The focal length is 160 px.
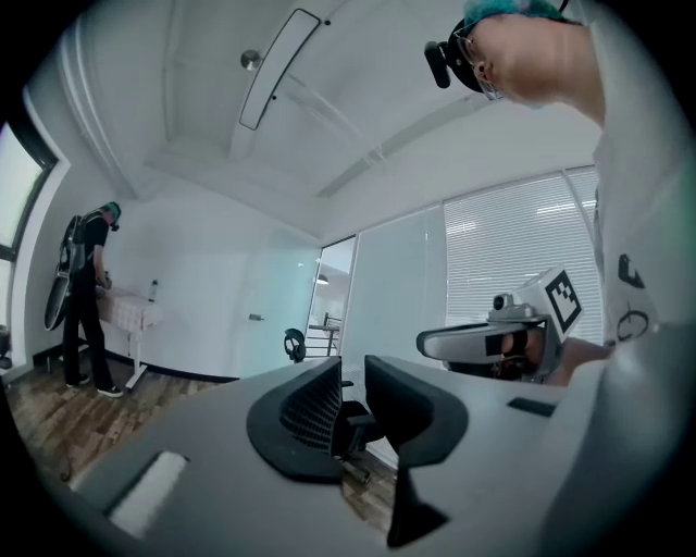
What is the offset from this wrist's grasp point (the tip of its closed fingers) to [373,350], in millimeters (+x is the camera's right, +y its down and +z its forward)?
(227, 679, 1403)

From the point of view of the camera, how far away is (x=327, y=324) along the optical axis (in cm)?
286.4

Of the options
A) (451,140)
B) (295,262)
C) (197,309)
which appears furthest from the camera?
(295,262)

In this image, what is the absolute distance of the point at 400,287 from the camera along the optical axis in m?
1.491

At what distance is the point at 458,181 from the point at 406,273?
1033 millimetres

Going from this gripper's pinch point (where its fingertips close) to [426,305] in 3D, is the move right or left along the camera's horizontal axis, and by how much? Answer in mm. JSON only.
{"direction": "right", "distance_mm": 624}

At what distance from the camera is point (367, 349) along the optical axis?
157.3cm

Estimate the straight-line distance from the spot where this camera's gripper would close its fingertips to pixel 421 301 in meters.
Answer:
1.342

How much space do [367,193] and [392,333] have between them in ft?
6.308

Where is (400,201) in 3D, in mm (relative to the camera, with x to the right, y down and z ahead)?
(584, -847, 1739)

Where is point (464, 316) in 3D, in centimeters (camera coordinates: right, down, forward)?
(82.2, 28.7, 101.6)

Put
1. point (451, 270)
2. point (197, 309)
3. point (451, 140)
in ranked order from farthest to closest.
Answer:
1. point (197, 309)
2. point (451, 140)
3. point (451, 270)

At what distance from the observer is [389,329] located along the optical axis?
1.452 meters

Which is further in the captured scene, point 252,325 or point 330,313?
point 330,313

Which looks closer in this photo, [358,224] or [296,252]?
[358,224]

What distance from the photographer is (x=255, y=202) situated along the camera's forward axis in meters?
2.258

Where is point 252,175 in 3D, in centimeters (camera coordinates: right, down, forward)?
(-159.1, -165.4, 223.6)

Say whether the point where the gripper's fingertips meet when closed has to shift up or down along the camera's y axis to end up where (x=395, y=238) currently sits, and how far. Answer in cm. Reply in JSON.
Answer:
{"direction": "up", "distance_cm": 44.9}

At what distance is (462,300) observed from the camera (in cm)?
105.7

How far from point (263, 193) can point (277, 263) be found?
1.215m

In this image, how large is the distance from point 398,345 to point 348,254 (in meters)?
1.619

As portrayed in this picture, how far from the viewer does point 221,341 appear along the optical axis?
1.792 m

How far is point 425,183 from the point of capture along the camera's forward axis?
1537mm

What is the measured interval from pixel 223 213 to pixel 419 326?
2787 mm

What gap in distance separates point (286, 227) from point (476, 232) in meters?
2.542

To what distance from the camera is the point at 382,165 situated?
2087 mm
